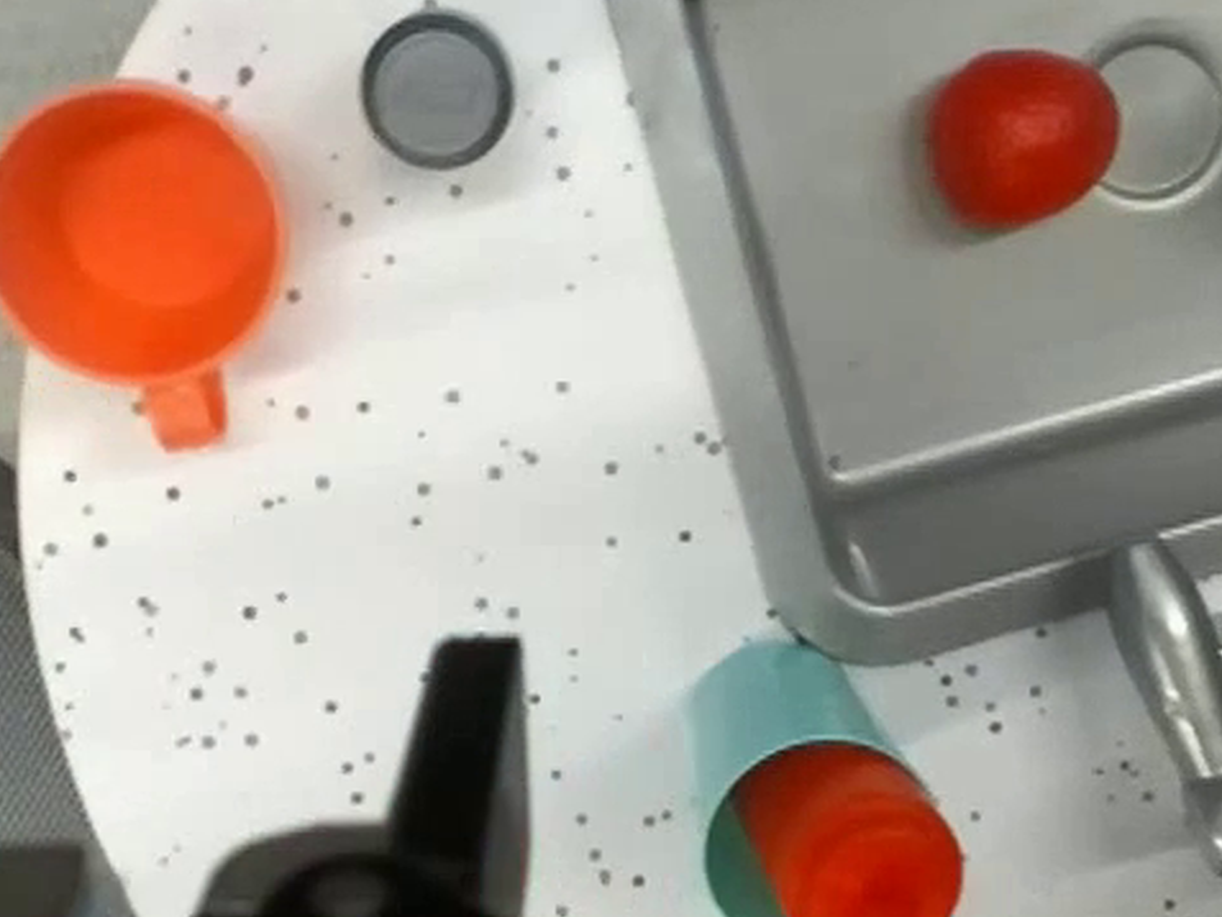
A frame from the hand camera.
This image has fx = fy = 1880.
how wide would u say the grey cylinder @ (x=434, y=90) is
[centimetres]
2.7cm wide.

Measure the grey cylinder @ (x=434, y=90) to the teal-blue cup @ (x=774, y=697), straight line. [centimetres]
Looks like 14.4cm.

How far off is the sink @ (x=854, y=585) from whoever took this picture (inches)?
I'd estimate 16.6in.

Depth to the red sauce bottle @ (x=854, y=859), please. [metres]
Depth: 0.341m.

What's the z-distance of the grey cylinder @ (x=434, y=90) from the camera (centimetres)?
It's 33.7cm away.

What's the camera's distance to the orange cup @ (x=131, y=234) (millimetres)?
Estimated at 385mm.

